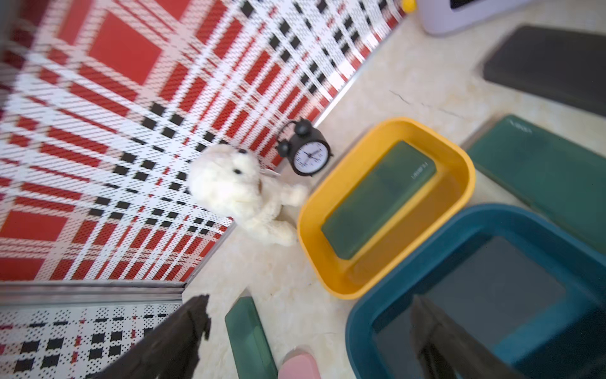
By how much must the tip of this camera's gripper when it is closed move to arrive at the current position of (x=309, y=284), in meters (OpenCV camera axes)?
(0.006, 0.117, 0.295)

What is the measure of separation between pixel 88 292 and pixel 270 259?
45.6 cm

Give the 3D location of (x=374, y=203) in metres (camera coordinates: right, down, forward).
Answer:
(0.106, 0.024, 0.332)

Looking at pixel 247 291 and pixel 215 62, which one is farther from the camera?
pixel 247 291

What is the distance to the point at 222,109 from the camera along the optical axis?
44.4cm

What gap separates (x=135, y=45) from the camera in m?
0.323

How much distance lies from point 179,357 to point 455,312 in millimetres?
272

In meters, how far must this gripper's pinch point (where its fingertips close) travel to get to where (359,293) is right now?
0.201

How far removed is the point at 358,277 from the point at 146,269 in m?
0.597

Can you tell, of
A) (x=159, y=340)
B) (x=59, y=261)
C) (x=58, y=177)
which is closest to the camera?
(x=159, y=340)

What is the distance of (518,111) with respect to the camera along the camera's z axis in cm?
28.3

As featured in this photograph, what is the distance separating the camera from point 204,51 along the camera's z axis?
37.0cm

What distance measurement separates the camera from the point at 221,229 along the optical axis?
64.7cm

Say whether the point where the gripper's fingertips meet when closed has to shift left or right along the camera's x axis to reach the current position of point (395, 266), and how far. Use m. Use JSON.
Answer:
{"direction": "right", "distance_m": 0.107}

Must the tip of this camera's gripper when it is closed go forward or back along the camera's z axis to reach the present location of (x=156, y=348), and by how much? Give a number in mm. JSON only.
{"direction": "back", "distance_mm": 28}

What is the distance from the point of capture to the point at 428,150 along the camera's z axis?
1.028 ft

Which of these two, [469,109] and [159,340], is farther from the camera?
[469,109]

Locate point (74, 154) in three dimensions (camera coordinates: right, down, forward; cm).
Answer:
(-39.8, -5.2, 36.5)

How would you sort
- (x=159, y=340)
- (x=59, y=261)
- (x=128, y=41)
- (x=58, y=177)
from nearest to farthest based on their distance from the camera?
(x=159, y=340) → (x=128, y=41) → (x=58, y=177) → (x=59, y=261)

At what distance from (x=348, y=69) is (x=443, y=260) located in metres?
0.452

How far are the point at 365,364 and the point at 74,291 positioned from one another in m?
0.653

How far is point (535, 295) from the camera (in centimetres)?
20.8

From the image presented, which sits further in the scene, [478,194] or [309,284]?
[309,284]

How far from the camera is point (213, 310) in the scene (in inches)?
20.86

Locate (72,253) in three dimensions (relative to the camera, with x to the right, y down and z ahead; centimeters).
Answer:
(-51.1, 13.6, 46.5)

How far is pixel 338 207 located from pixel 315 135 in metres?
0.135

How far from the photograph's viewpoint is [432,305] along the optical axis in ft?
0.278
